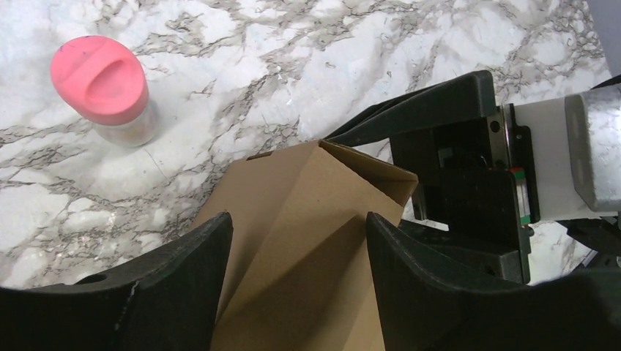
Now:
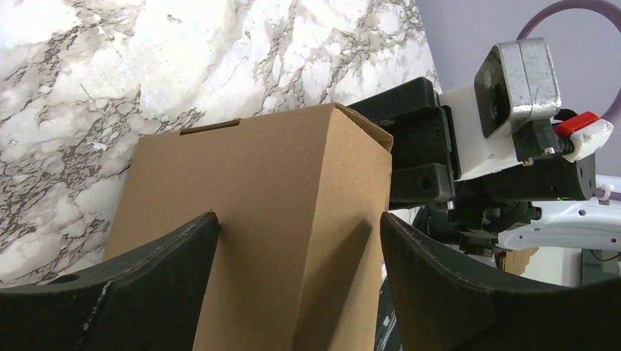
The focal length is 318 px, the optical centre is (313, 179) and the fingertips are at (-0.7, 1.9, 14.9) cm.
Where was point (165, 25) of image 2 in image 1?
[323, 70]
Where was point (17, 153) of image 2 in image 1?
[221, 159]
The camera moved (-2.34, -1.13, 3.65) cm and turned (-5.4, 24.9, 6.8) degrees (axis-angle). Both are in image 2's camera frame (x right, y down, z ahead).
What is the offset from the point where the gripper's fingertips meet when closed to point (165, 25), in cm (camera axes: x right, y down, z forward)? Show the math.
Match in image 1: (323, 70)
Lens distortion: small
Without the rotation = (323, 70) rotated by (5.4, -24.9, -6.8) degrees = (157, 31)
Disparity in x = 157 - 165 = -8 px, too small to triangulate
Estimated depth ≈ 26.8 cm
Right of the camera ≈ -12.7 cm
Down from the camera ≈ -13.1 cm
Offset = (right, down, depth) - fingertips = (-12.7, -13.1, 26.8) - (-0.7, 1.9, 14.9) = (-12.0, -15.0, 11.9) cm
Between the fingers? no
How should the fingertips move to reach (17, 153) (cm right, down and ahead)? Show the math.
Match in image 1: (221, 159)
Lens distortion: small, but the shift is too small to rely on once the turn is undone
Estimated depth ≈ 19.9 cm
Right of the camera ≈ -18.7 cm
Down from the camera ≈ -1.6 cm
Offset = (right, down, depth) - fingertips = (-18.7, -1.6, 19.9) - (-0.7, 1.9, 14.9) = (-18.0, -3.5, 5.0) cm
Between the fingers? no
